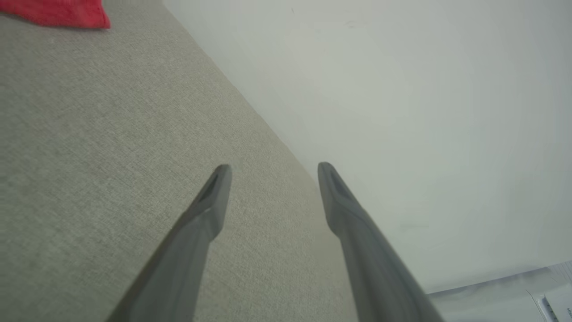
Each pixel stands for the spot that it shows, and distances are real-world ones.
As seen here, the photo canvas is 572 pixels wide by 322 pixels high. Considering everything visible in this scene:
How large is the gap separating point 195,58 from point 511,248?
1.308 m

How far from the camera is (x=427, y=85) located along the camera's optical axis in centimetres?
57.3

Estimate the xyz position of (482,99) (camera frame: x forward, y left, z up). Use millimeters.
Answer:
(576, -536, 147)

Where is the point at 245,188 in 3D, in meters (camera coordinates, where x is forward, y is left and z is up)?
(0.287, 0.053, -0.046)

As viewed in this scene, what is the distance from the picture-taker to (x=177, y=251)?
64 millimetres

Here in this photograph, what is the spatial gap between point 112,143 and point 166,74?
0.131 m

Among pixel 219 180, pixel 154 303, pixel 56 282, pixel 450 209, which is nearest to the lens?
pixel 154 303

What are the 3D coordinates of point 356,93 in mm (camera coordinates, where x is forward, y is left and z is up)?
(600, -194, 165)

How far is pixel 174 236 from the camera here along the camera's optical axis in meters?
0.068

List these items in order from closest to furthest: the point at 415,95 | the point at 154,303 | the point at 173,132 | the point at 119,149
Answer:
the point at 154,303 < the point at 119,149 < the point at 173,132 < the point at 415,95

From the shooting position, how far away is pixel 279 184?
0.363m

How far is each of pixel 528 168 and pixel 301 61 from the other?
0.803 meters

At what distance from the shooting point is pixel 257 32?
544 millimetres

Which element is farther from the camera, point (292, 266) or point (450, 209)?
point (450, 209)

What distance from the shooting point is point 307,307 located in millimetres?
274

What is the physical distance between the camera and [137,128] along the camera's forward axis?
0.205 meters

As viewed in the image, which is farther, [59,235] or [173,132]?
[173,132]

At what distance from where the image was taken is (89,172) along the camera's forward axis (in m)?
0.157

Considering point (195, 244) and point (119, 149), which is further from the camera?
point (119, 149)

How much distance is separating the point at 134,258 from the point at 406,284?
18.1cm

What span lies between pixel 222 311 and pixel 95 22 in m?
0.305

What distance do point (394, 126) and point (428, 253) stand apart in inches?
25.55

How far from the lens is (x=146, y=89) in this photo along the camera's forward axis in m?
0.235
